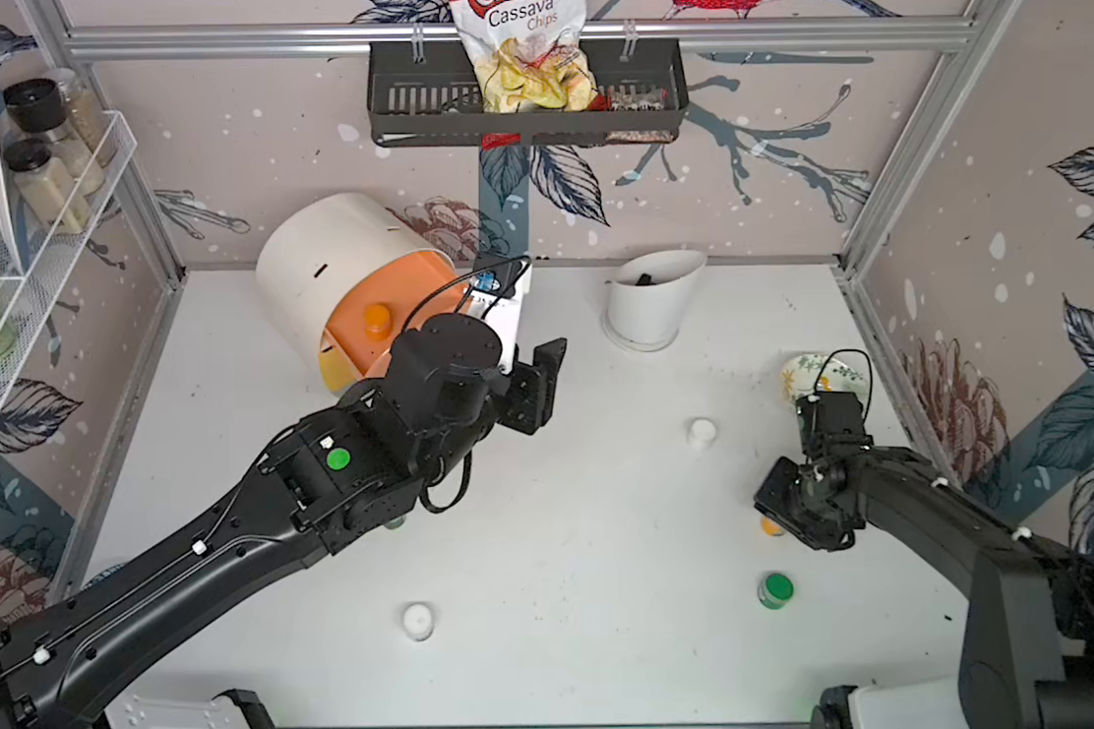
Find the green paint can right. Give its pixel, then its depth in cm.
(776, 589), 84.1 cm
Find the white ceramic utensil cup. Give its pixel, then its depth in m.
(645, 297), 1.062 m
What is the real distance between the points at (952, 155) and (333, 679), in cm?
108.2
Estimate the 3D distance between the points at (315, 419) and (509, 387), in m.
0.158
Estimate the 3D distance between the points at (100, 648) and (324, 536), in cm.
13.4
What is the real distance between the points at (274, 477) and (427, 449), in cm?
10.4
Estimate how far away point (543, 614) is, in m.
0.857
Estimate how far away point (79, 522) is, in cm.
98.6
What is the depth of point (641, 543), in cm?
92.7
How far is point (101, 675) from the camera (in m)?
0.398
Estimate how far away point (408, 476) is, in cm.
48.5
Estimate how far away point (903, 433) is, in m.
1.028
